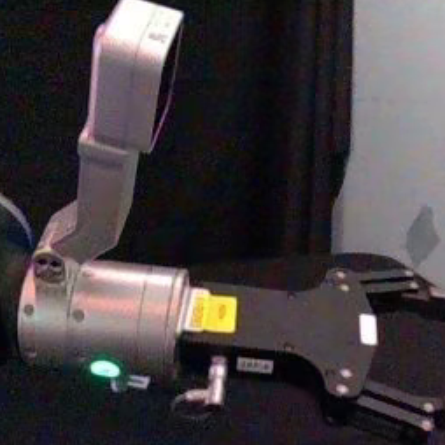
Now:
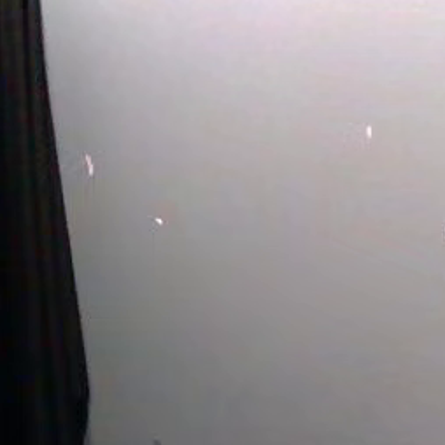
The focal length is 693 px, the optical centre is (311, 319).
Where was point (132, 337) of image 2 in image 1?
[417, 80]
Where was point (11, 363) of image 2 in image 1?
[273, 101]
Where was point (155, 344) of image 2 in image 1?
out of view
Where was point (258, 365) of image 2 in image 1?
out of view
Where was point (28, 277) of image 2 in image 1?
[306, 0]
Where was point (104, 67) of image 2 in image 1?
out of view
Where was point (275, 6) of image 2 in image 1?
out of view
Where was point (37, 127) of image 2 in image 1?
out of view
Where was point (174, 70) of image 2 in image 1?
out of view
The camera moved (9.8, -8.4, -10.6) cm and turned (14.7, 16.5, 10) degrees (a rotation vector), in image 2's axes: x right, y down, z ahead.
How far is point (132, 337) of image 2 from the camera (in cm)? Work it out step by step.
In image 1: (417, 80)
Lens distortion: small
Corrected for the turn = (417, 80) rotated by (-14.7, -16.5, -10) degrees = (190, 269)
Parallax in y = 269 - 337 = -68 px
Pixels from centre = 269 - 319 = -50 px
Depth = (focal length × move down - pixels from centre × move ahead) / parallax = (693 × (-8.4) - (-50) × (-10.6)) / (-68) = (-5821.2 - 530) / (-68) = -6351.2 / (-68) = 93.4 cm
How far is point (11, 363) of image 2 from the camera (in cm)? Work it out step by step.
In image 1: (273, 101)
Lens distortion: small
Corrected for the turn = (273, 101) rotated by (-14.7, -16.5, -10) degrees = (47, 306)
Parallax in y = 306 - 363 = -57 px
Pixels from centre = 306 - 319 = -13 px
Depth = (focal length × move down - pixels from centre × move ahead) / parallax = (693 × (-8.4) - (-13) × (-10.6)) / (-57) = (-5821.2 - 137.8) / (-57) = -5959 / (-57) = 104.5 cm
